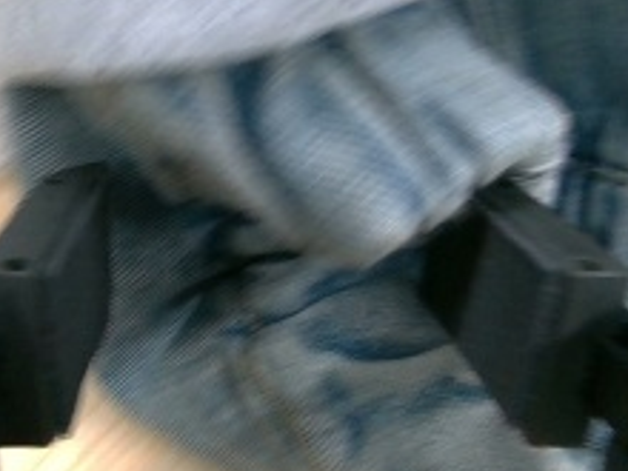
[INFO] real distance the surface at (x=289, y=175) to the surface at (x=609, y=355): 1.8 inches.
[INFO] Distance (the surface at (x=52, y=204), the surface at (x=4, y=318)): 0.9 inches.
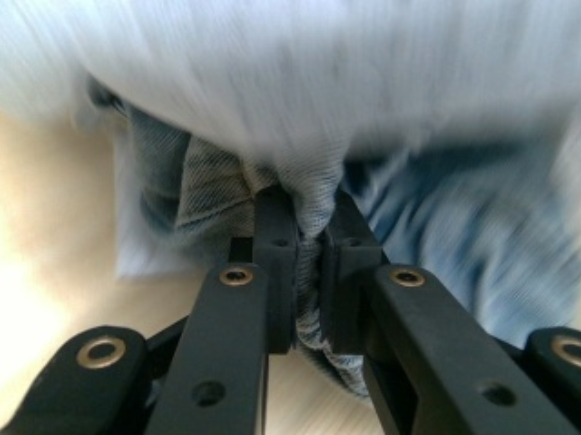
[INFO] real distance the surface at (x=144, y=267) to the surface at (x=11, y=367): 1.9 inches.
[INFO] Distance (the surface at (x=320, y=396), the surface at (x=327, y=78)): 4.4 inches.
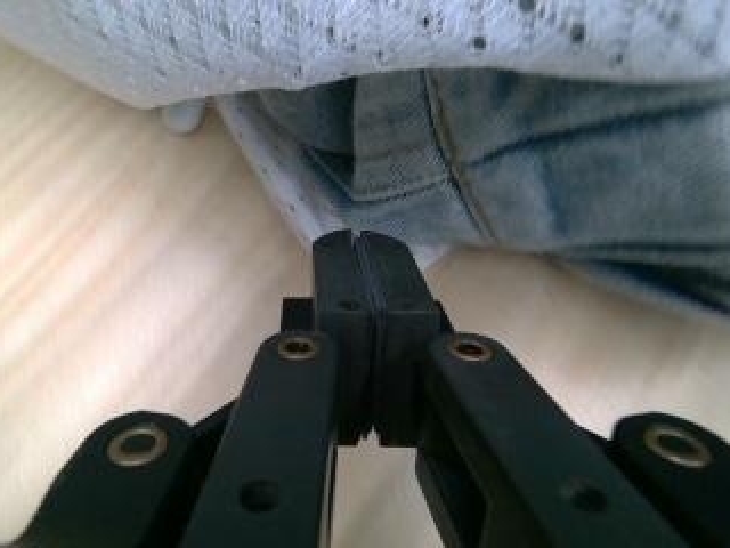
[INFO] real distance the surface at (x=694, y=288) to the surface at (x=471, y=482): 3.4 inches.
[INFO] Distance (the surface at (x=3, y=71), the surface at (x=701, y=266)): 7.8 inches.
